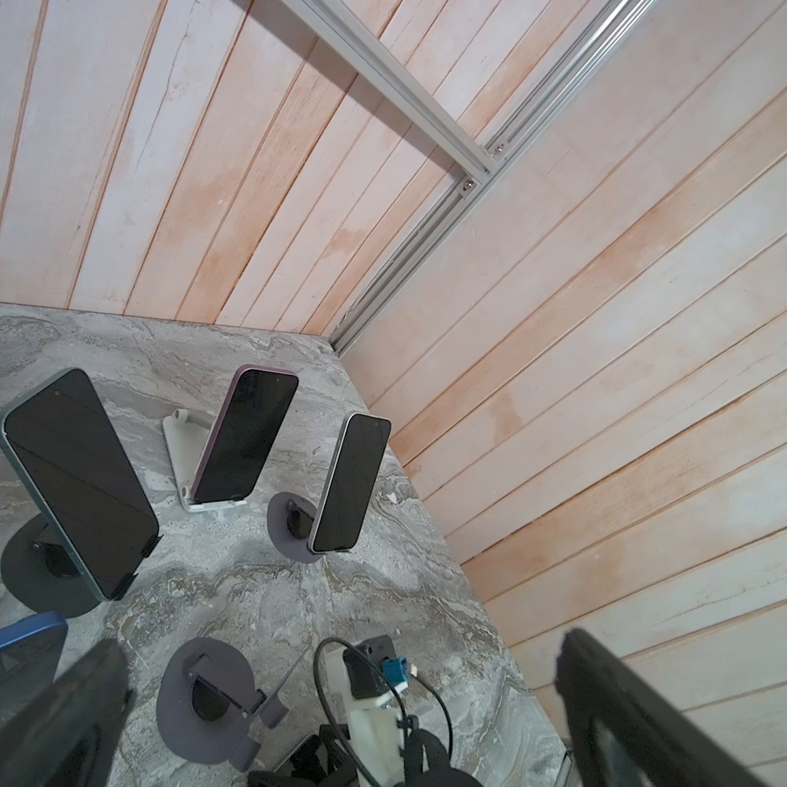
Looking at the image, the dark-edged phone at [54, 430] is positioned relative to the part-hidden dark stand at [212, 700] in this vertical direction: up.
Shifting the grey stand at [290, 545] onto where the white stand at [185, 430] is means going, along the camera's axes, 4.5 inches left, 4.9 inches up and 0.6 inches back.
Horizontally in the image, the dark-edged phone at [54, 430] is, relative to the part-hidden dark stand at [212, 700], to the left.
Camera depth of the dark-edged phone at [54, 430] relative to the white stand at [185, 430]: closer.
